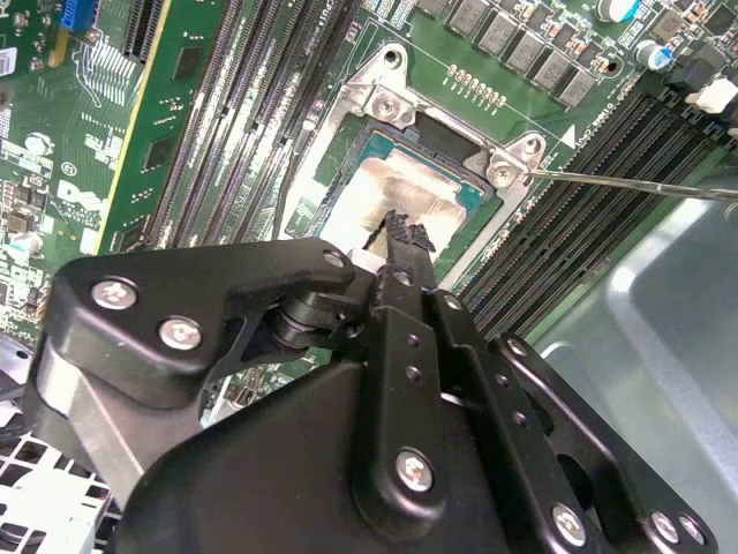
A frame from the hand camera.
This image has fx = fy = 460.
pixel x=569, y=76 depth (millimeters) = 140
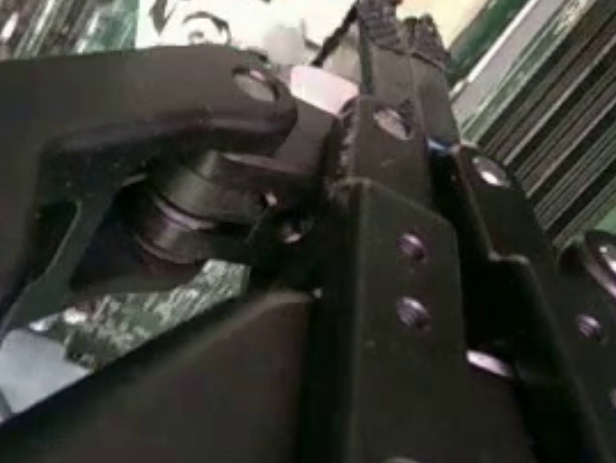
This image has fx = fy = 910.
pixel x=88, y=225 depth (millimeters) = 100
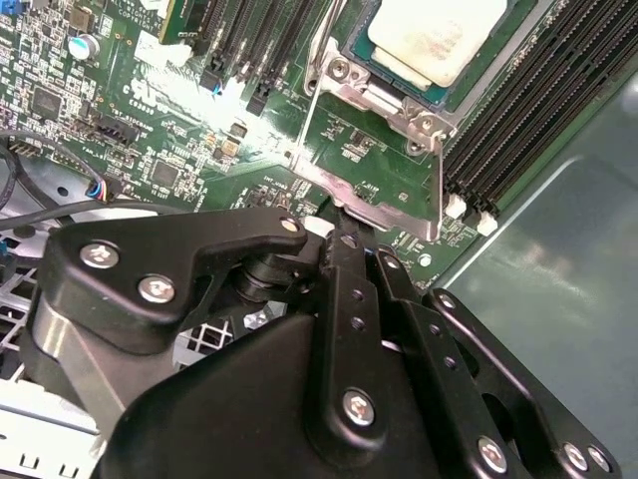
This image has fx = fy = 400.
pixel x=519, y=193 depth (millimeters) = 202
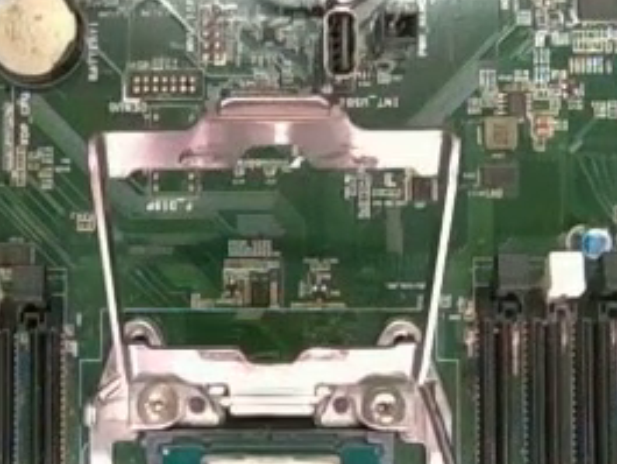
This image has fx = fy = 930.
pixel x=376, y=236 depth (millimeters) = 199
